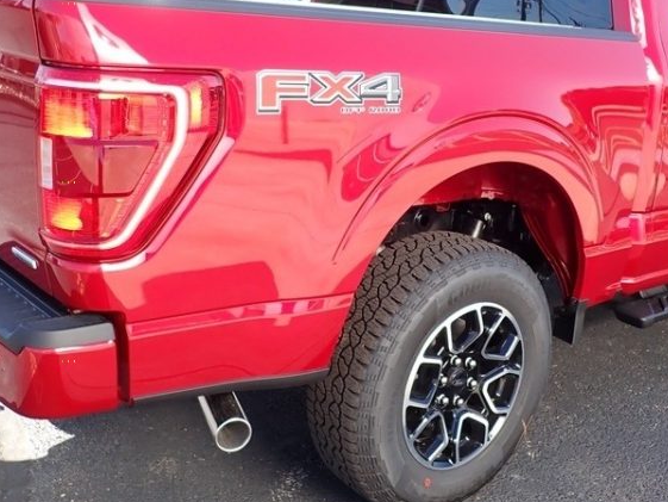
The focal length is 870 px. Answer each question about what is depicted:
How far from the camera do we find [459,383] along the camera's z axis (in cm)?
272

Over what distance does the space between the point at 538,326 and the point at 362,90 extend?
109 centimetres

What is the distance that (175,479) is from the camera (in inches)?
115

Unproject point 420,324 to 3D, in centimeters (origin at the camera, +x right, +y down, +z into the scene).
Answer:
(25, 21, 250)

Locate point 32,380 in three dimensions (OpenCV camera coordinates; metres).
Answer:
(-0.66, 0.28, 2.01)

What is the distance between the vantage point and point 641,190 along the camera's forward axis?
122 inches

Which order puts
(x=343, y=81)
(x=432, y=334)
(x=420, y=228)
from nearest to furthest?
(x=343, y=81) → (x=432, y=334) → (x=420, y=228)

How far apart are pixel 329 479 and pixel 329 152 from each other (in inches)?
49.2

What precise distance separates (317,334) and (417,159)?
545 mm

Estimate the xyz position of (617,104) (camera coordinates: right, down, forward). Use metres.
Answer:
(0.96, -0.50, 2.88)

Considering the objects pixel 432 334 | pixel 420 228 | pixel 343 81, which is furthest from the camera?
pixel 420 228

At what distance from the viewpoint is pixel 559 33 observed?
272 centimetres

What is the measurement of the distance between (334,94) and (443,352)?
93 cm

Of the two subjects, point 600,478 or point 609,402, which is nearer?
point 600,478

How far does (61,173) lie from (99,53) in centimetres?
28

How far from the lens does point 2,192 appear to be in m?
2.24

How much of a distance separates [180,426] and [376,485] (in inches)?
38.5

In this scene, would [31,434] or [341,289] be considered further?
[31,434]

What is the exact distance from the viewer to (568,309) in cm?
316

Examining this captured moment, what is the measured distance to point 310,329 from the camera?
2.32m

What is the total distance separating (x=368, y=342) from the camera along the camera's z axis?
244cm

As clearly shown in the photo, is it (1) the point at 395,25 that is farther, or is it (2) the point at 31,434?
(2) the point at 31,434

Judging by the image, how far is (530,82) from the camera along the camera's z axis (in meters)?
2.62
